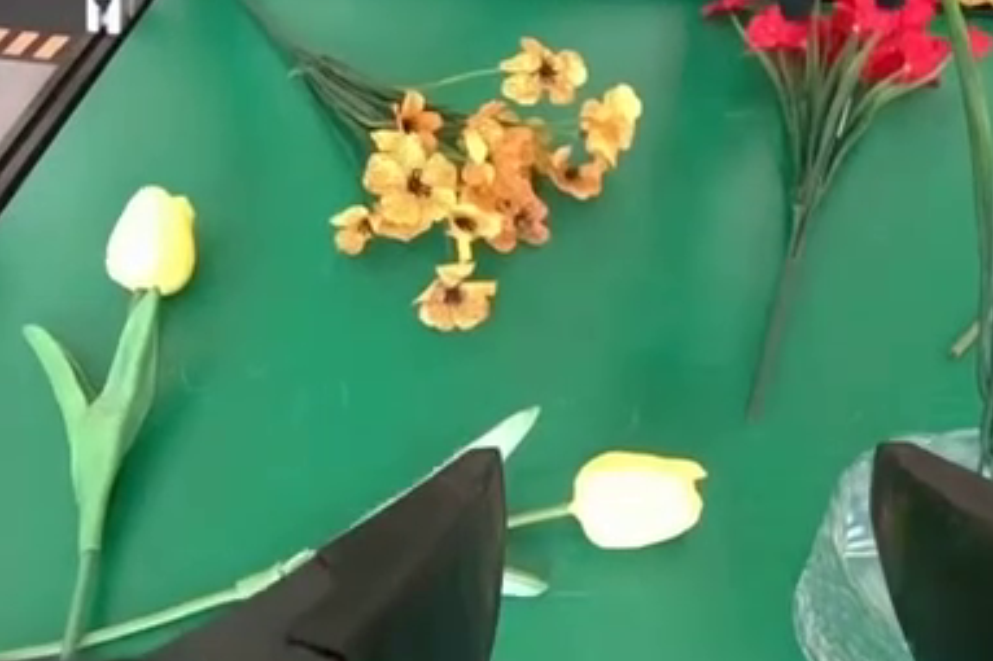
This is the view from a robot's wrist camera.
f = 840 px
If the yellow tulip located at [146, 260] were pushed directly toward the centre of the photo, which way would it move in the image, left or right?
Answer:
Right
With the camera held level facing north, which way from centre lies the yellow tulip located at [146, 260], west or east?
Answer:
West
